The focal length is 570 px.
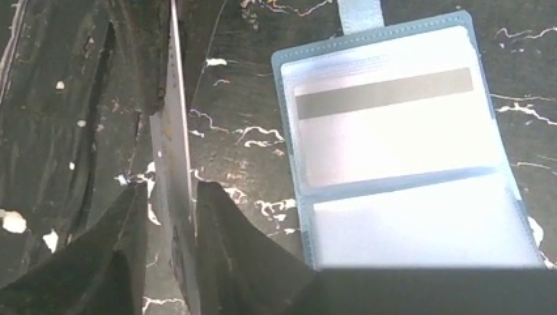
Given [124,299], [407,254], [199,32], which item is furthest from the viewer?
[407,254]

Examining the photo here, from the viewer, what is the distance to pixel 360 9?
1.031 feet

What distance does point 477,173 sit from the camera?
11.54 inches

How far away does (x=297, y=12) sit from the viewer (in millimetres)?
326

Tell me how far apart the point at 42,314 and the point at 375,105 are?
0.820ft

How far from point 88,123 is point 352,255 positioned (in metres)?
0.17

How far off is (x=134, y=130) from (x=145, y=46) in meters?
0.21

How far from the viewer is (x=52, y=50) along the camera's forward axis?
0.35 meters

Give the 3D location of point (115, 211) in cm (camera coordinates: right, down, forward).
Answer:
(-3.5, 1.2, 11.9)

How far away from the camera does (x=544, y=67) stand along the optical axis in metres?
0.31

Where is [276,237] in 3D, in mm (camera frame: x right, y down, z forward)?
(-3, 42, 313)

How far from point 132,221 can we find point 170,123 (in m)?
0.04

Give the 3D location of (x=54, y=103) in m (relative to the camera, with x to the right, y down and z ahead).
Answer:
(-0.143, -0.034, 0.343)

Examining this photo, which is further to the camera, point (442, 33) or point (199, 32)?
point (442, 33)

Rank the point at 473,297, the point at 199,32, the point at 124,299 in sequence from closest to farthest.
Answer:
the point at 473,297, the point at 124,299, the point at 199,32

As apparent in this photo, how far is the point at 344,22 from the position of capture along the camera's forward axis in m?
0.32

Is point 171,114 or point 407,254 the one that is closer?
point 171,114

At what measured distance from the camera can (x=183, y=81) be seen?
0.14 meters

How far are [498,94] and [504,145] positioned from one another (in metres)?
0.03

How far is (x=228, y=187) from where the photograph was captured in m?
0.32

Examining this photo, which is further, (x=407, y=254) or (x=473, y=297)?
(x=407, y=254)

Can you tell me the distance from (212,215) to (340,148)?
0.604 ft

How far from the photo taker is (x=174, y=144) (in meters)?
0.15
